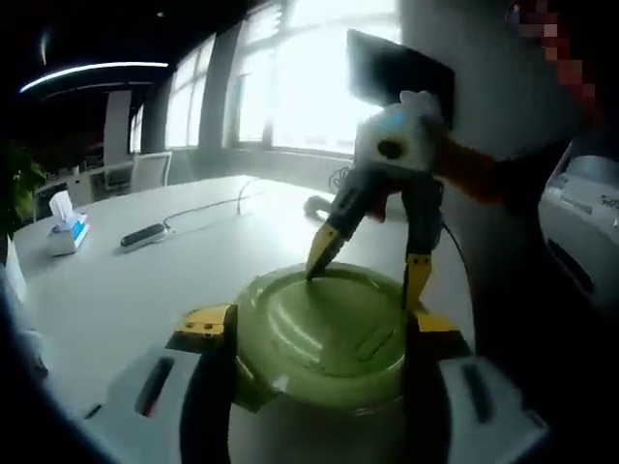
* **pixel 206,227 depth (from camera):** 44.9 cm
* **depth offset pixel 147,188 relative to the power strip near 145,235:** 89.4 cm
* **the food storage container near 321,333 range from camera:** 13.4 cm
* **pixel 397,343 z-depth:** 12.3 cm
* **distance from camera to pixel 185,113:** 244.7 cm
* **farther from camera (pixel 417,178 vs pixel 195,76):** pixel 195,76
* **range to pixel 277,275:** 18.9 cm
